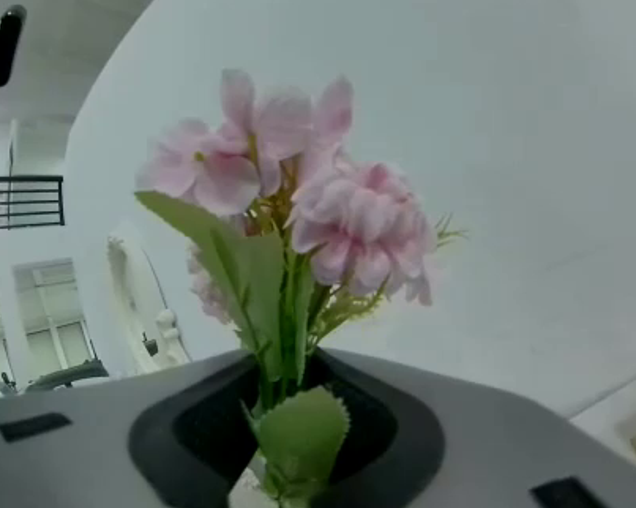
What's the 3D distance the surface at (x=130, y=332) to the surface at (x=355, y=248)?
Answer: Around 1.289 m.
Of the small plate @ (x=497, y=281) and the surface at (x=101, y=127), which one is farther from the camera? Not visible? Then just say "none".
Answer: none
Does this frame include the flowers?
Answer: yep
